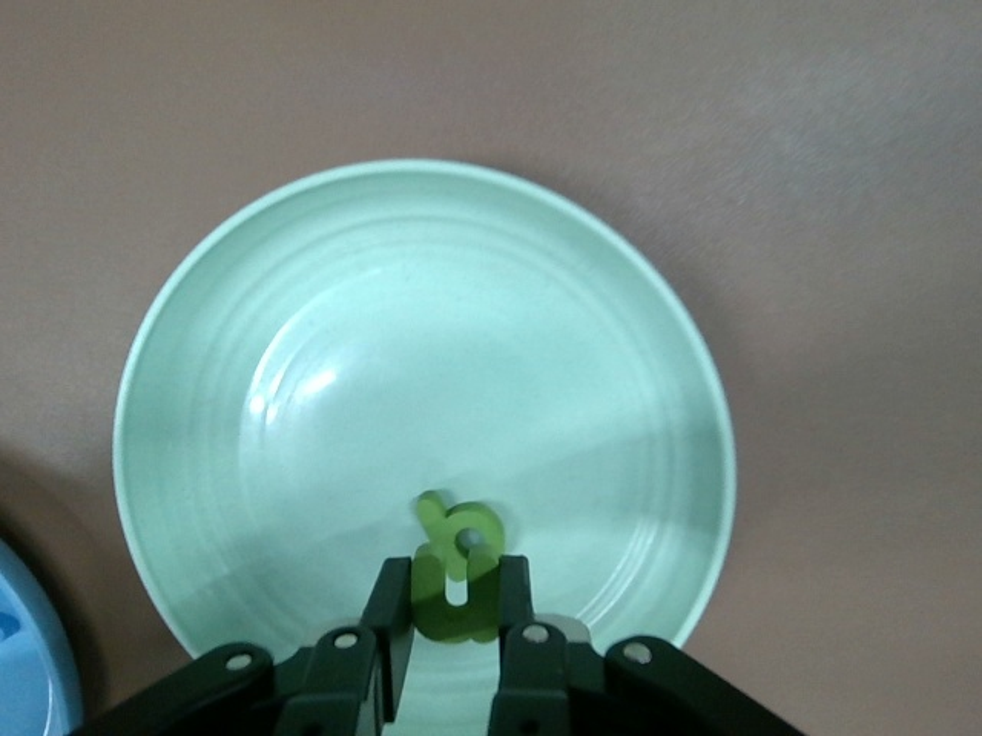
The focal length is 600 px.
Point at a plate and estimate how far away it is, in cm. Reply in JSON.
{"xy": [396, 330], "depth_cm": 20.4}
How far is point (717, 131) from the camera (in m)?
0.191
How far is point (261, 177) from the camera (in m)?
0.206
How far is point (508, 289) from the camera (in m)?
0.197
